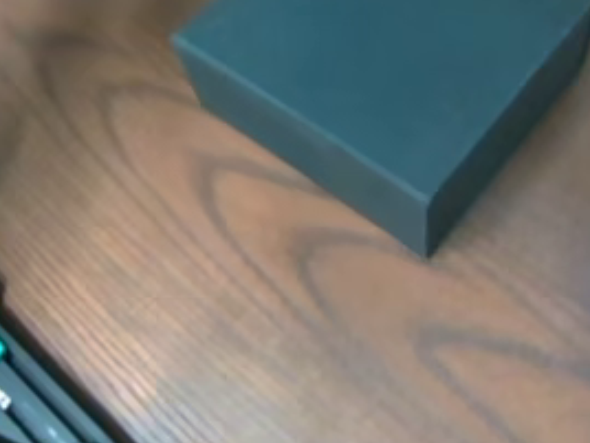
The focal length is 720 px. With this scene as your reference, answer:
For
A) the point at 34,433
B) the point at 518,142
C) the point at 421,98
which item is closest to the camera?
the point at 421,98

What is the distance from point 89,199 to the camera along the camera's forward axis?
0.516m

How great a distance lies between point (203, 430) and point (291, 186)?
170mm

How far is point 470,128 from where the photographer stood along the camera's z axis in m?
0.392

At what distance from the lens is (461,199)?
43.1 cm

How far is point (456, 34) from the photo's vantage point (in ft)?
1.375

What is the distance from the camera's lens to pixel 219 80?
45.4 cm

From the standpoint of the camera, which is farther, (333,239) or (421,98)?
(333,239)

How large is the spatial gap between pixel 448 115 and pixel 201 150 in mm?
194

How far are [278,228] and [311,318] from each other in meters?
0.067

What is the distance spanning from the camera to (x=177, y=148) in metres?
0.521

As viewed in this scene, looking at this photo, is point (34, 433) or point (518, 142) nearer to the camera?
point (34, 433)

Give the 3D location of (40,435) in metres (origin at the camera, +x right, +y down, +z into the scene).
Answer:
(-0.153, 0.129, 0.434)

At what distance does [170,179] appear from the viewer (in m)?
0.511

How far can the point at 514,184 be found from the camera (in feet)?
1.526

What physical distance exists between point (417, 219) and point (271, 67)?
127 millimetres

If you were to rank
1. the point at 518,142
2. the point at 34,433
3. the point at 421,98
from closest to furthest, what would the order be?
the point at 421,98 → the point at 34,433 → the point at 518,142

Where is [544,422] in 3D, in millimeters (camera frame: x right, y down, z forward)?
(140, 112, 405)

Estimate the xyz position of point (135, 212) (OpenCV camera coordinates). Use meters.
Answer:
(-0.113, -0.007, 0.505)

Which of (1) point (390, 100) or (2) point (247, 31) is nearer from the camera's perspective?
(1) point (390, 100)

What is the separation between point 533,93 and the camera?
42.4cm

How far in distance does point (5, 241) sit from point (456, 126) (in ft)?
1.077

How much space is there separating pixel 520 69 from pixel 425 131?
2.59 inches
